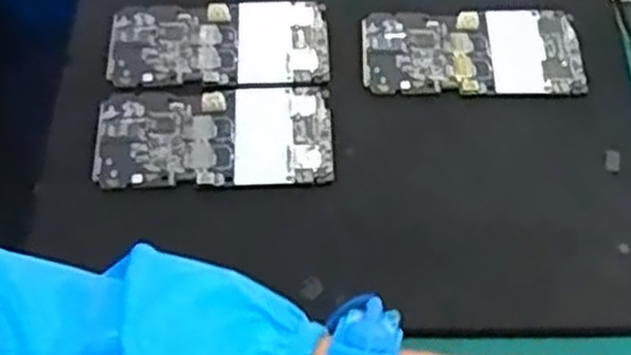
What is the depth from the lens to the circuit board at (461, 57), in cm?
49.1
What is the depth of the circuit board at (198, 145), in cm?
45.7
